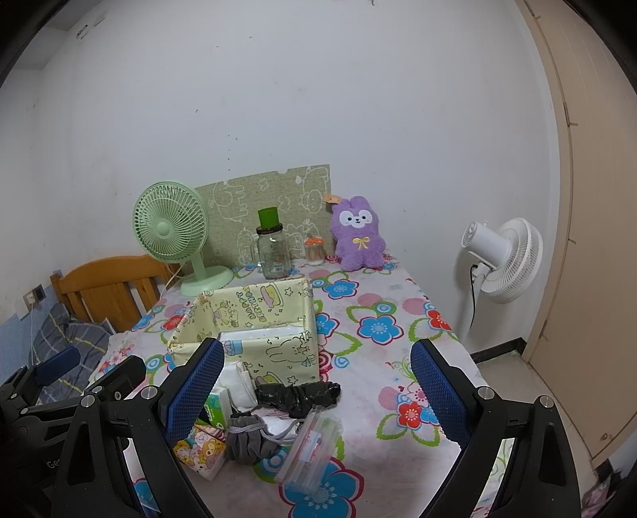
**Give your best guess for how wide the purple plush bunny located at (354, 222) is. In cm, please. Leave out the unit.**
11.9

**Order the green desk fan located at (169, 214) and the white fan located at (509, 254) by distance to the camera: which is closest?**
green desk fan

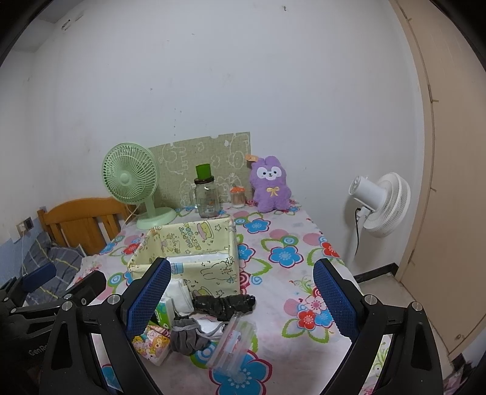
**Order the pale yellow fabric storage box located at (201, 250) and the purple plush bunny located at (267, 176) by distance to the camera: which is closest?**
pale yellow fabric storage box

